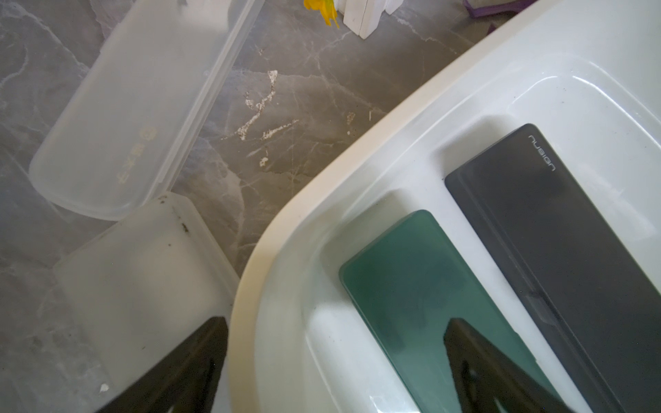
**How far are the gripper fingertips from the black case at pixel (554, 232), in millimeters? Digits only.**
161

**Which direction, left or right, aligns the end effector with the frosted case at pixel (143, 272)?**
left

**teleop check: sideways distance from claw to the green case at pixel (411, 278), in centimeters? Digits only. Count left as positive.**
-4.8

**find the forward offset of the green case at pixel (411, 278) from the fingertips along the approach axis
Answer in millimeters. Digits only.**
43

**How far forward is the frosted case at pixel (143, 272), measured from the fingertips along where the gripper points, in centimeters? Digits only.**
3.4

